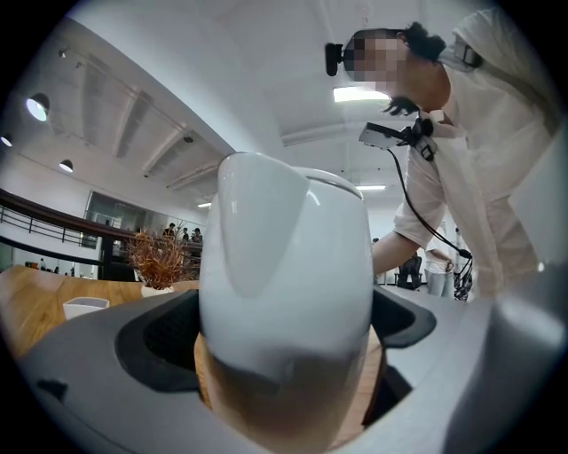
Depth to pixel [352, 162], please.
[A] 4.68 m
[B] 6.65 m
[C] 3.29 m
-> C
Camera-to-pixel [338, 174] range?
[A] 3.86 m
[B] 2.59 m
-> A
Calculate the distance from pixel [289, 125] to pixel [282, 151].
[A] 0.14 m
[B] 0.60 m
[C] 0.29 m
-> B
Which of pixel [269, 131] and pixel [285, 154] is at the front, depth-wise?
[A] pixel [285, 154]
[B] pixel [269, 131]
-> B
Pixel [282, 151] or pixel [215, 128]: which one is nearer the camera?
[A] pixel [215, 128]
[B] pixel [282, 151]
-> A
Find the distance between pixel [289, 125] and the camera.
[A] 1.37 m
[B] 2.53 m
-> B
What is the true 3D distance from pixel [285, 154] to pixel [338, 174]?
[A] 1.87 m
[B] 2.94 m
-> A
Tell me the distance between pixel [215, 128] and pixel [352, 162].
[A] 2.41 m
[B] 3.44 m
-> B
